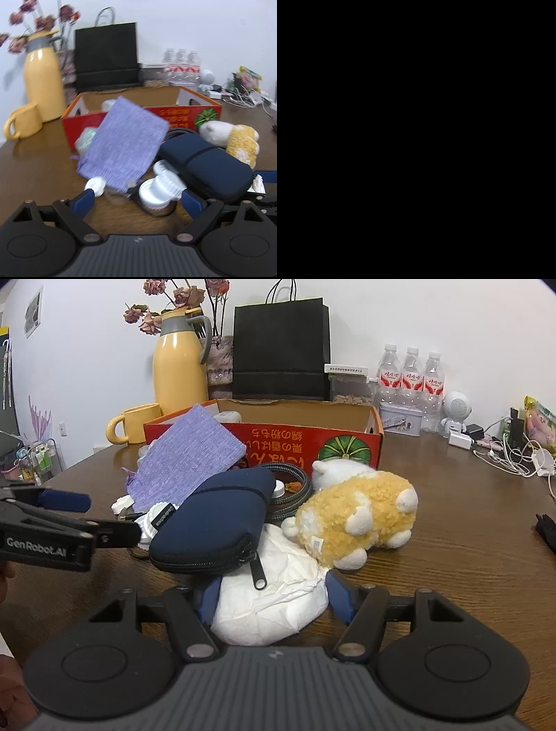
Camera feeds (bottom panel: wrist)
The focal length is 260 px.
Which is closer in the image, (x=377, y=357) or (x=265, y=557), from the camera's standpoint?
(x=265, y=557)

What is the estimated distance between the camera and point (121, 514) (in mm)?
248

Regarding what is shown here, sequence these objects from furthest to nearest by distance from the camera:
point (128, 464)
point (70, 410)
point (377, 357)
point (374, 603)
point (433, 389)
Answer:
point (70, 410)
point (377, 357)
point (433, 389)
point (128, 464)
point (374, 603)

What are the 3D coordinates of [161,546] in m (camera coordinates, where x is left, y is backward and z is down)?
(0.062, -0.129, 0.019)

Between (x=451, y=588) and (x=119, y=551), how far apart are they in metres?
0.28

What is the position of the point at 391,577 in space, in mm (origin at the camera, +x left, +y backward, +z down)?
(-86, -179, 50)

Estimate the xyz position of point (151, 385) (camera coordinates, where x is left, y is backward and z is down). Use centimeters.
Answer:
(49.2, -84.6, -49.5)

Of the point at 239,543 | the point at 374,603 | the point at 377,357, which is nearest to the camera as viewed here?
the point at 374,603

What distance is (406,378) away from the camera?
1.789 ft

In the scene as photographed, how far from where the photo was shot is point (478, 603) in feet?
0.48

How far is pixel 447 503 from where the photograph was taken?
0.891 ft

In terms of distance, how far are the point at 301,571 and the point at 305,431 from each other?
0.589 feet

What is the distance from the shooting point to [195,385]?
55.2cm

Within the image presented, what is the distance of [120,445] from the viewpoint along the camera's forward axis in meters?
0.50

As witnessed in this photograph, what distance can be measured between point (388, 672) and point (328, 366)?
58.8 cm

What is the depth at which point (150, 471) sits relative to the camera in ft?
0.93

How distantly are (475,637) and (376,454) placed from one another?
0.24 m

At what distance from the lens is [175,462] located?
0.28 meters

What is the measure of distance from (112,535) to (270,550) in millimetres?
103

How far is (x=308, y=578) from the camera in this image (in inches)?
5.44

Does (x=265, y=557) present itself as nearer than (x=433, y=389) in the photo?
Yes

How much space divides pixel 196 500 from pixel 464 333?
79.3 centimetres

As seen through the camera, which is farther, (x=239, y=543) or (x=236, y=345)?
(x=236, y=345)
